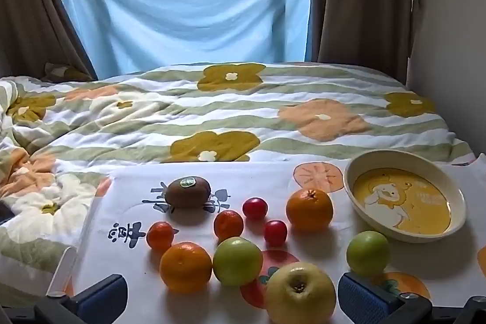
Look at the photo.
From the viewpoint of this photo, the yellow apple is 29.8 cm away.
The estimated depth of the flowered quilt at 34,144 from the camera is 100.3 cm.
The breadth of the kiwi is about 4.4 cm.
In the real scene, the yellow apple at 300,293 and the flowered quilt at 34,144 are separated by 108.4 cm, point to point.
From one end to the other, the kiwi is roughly 6.5 cm.
